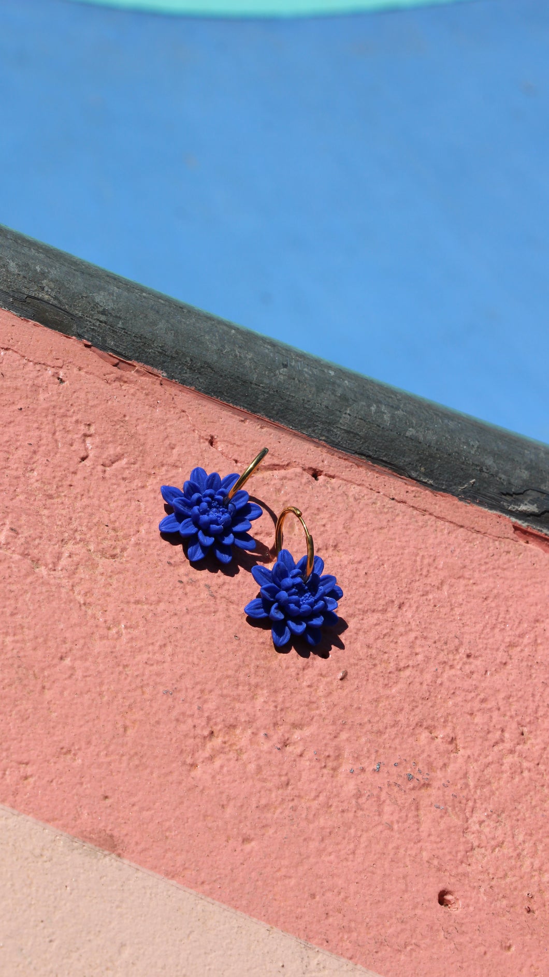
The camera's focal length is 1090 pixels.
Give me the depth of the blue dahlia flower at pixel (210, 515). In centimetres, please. 26.1cm.
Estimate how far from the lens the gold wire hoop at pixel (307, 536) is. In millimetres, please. 258mm.
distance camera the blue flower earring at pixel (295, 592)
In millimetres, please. 258mm.
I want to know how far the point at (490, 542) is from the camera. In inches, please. 11.7in.
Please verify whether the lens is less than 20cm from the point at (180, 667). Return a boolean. False
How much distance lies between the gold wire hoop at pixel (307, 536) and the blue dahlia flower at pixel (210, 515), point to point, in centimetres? 2.4cm.
